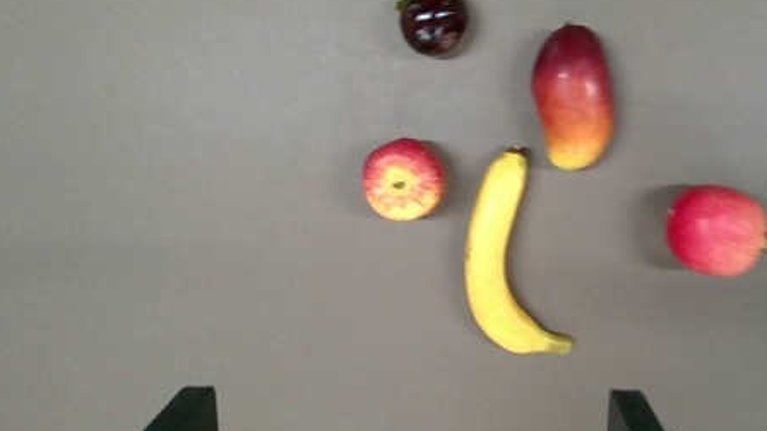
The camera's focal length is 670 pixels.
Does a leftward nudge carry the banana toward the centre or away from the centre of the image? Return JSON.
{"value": "toward the centre"}
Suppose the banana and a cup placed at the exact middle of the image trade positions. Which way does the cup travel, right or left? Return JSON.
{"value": "right"}
